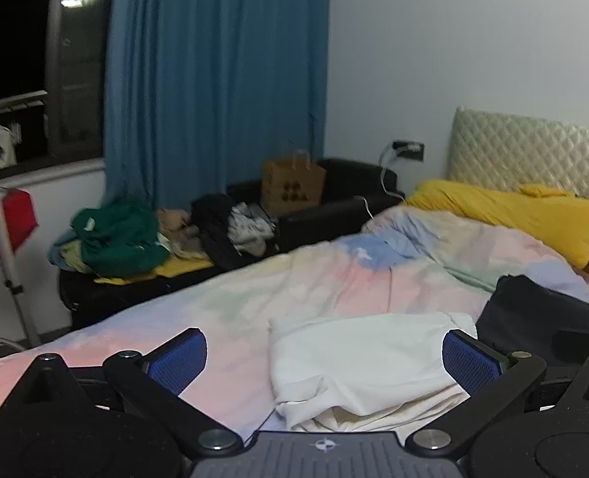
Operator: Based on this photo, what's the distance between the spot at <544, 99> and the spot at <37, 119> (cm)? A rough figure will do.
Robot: 243 centimetres.
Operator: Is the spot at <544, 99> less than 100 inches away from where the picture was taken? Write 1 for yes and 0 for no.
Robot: 1
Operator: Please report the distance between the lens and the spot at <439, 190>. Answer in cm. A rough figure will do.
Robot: 132 centimetres.
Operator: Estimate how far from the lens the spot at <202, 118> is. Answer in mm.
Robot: 1861 millimetres.
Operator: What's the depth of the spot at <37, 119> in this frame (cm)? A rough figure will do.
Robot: 158 centimetres.
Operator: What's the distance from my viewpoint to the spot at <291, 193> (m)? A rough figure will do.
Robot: 1.96 metres.
